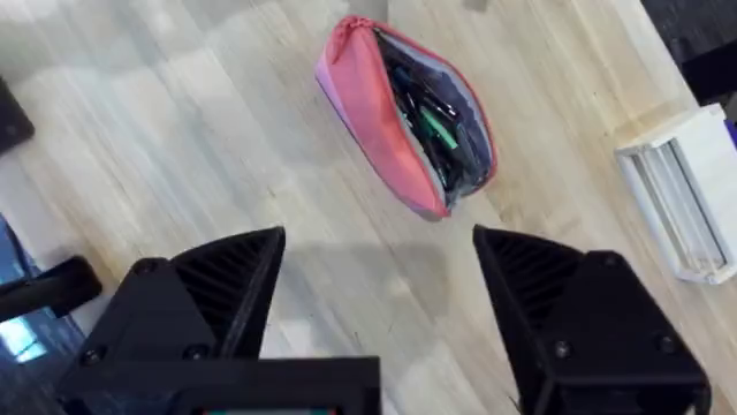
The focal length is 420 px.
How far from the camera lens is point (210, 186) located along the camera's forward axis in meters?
0.460

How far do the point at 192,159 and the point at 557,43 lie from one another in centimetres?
45.7

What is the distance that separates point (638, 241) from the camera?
0.533 meters

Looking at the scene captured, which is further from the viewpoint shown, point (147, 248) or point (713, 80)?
point (713, 80)

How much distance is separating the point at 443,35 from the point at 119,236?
1.406 ft

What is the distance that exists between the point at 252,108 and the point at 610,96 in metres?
0.441

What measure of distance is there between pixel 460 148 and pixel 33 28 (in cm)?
46.5

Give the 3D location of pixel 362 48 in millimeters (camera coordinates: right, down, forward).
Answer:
(-11, -145, 399)

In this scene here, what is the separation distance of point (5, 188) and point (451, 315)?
496mm

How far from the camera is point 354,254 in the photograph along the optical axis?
481 mm

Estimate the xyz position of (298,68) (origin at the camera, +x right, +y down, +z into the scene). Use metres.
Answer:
(-0.085, -0.151, 0.477)

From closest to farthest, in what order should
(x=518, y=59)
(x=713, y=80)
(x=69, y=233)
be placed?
1. (x=69, y=233)
2. (x=518, y=59)
3. (x=713, y=80)

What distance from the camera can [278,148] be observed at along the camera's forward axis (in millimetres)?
471

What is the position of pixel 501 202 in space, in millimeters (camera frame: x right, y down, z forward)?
(154, 0, 508)

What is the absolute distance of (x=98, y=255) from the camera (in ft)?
1.448

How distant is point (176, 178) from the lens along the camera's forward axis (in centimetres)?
45.5

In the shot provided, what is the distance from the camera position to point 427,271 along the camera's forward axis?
1.616ft

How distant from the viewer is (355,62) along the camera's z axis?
1.338ft

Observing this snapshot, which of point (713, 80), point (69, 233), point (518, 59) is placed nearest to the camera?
point (69, 233)

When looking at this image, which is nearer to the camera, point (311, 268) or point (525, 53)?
point (311, 268)

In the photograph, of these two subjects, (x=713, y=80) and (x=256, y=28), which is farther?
(x=713, y=80)

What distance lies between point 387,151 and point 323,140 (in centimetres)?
9.5

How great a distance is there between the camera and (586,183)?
525mm
